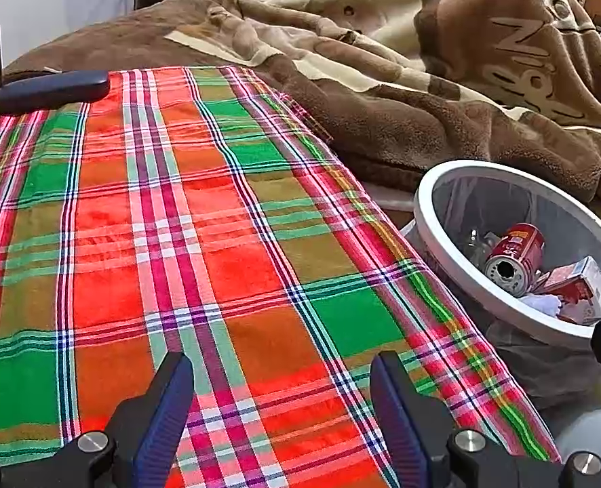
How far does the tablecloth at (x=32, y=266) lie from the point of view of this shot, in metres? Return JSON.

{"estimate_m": 0.230}

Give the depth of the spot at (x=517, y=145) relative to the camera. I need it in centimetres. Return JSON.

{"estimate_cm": 63.5}

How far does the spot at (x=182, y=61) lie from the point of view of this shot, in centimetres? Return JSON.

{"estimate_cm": 63.8}

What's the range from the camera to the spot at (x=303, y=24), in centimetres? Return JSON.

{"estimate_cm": 101.5}

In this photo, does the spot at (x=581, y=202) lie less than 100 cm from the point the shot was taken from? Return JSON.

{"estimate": true}

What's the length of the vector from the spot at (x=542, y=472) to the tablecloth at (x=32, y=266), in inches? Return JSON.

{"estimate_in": 11.0}

